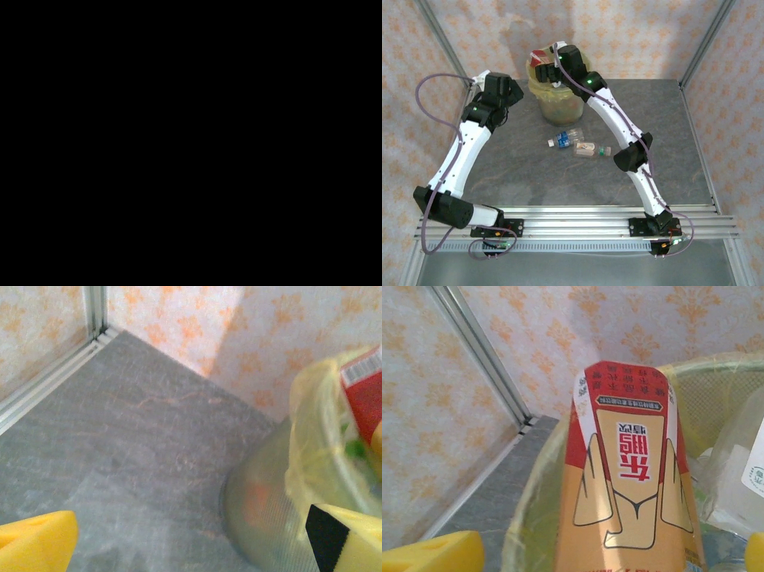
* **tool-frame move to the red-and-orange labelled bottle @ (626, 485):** 0 centimetres right; 0 centimetres up; 3 centimetres forward
